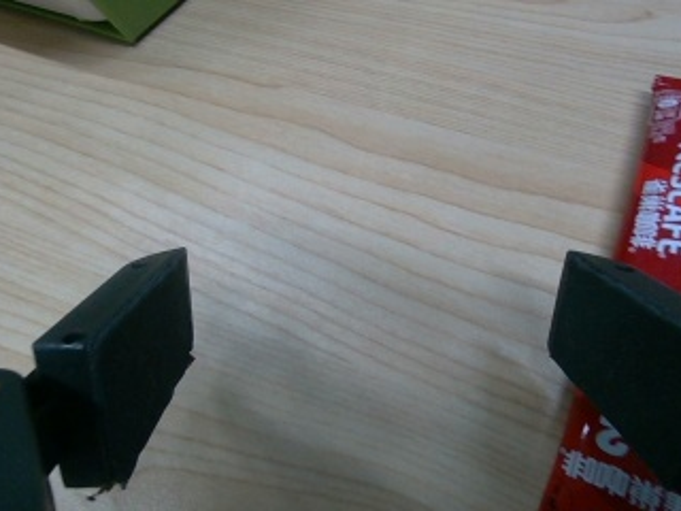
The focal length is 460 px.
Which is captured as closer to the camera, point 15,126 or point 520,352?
point 520,352

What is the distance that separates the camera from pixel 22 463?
4.7cm

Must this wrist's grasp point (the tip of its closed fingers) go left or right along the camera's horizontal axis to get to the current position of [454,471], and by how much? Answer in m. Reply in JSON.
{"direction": "right", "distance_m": 0.019}

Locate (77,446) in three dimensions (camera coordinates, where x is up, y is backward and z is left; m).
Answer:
(-0.027, -0.063, 0.037)

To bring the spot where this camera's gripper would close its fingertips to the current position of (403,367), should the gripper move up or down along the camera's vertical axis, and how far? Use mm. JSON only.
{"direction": "down", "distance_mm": 20}

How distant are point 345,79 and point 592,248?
100mm

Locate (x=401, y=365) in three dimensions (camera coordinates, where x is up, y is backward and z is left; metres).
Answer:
(-0.026, -0.112, -0.014)

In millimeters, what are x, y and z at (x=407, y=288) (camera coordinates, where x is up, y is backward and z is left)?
(-9, -123, -18)

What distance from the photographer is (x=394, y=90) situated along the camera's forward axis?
0.17 meters

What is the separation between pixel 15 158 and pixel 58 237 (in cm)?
4.1

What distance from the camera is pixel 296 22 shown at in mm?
191

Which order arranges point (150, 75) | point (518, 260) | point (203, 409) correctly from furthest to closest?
point (150, 75) → point (518, 260) → point (203, 409)

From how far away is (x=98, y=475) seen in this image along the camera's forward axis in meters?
0.06

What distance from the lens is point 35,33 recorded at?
191mm

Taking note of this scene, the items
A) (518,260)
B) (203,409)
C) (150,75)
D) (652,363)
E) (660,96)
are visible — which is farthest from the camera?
(150,75)

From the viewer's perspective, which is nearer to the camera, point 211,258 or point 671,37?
point 211,258

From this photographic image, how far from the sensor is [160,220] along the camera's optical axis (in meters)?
0.14

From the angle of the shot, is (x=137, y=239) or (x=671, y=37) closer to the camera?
(x=137, y=239)

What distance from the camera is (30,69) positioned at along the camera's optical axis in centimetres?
17.7

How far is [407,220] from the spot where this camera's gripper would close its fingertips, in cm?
3.1

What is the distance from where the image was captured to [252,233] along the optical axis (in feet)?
0.44

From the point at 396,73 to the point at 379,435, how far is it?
128 millimetres

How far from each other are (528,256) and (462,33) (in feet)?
0.34

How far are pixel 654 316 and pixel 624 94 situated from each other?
124mm

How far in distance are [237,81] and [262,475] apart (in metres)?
0.13

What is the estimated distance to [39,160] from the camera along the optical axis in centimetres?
15.0

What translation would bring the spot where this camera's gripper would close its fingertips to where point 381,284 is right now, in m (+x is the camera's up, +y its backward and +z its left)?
(-0.001, -0.011, -0.006)
